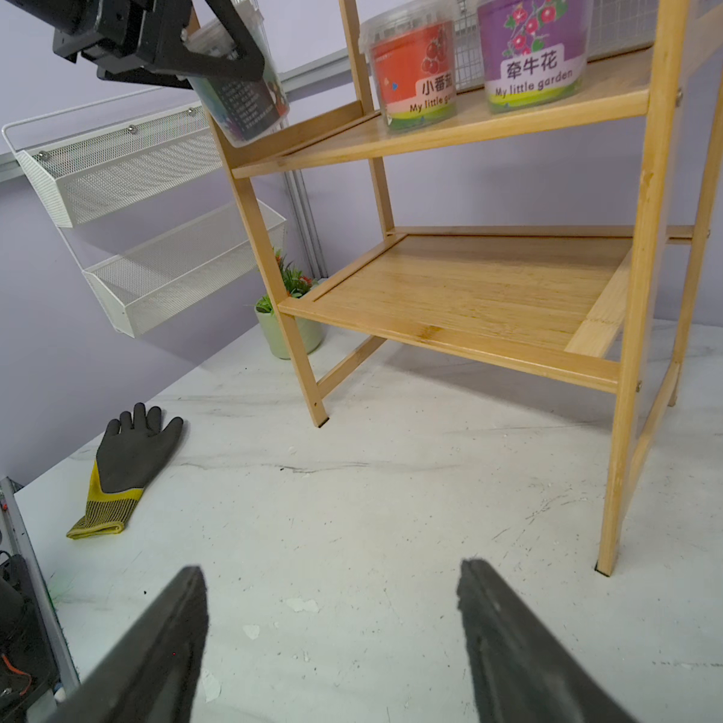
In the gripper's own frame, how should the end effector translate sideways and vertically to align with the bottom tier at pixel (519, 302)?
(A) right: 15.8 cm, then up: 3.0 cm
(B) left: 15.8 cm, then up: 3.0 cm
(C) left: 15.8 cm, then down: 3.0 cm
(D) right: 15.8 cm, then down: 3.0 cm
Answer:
D
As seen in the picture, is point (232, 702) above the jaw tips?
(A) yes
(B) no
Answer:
B
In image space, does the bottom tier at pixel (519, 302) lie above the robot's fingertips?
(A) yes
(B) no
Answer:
A
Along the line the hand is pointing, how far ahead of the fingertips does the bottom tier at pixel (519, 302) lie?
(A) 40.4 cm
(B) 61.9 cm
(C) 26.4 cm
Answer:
C
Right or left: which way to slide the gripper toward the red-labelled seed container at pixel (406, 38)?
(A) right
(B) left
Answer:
A
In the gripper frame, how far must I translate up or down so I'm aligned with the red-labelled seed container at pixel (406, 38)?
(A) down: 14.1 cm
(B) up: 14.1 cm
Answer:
B
